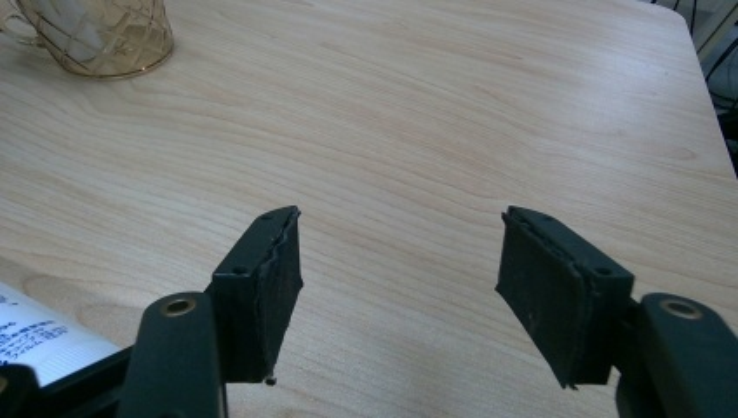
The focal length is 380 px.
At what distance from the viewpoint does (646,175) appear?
216 millimetres

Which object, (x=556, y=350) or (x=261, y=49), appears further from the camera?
(x=261, y=49)

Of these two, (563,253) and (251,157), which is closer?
(563,253)

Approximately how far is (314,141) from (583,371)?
171 millimetres

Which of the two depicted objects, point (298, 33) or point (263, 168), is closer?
point (263, 168)

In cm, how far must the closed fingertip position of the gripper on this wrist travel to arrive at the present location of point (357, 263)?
5.7

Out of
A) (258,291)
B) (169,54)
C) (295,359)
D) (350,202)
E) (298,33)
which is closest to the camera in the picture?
(258,291)

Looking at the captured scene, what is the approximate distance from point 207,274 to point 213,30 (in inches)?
8.22

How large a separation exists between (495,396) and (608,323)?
0.261ft

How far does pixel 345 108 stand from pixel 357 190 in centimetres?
6.7

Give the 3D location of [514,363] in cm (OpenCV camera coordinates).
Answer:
(5.5, 5.9, 14.3)

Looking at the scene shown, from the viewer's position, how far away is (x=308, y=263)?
16.3cm

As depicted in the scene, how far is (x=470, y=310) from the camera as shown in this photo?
0.155 metres

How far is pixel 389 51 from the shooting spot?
0.917 ft

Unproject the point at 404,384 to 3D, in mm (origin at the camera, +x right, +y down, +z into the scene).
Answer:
(13, 63, 135)

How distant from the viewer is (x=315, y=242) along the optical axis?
0.170 metres

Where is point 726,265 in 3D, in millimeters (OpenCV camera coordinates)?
(171, 27, 180)

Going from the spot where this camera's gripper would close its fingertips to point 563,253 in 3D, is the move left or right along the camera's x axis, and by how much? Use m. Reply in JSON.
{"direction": "right", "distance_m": 0.031}

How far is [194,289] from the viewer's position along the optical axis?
0.496ft

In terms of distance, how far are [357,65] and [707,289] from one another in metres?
0.232

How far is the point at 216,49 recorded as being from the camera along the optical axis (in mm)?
264

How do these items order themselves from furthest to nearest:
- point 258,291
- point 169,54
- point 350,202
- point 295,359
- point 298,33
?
point 298,33, point 169,54, point 350,202, point 295,359, point 258,291

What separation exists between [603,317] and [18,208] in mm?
225

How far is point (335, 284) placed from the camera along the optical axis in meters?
0.158

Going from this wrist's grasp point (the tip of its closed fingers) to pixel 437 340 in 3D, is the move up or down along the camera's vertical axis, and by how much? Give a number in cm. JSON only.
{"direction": "down", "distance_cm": 4.4}

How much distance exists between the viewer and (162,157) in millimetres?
195

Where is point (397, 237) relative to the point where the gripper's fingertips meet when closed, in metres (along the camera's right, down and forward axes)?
(0.005, 0.007, 0.063)
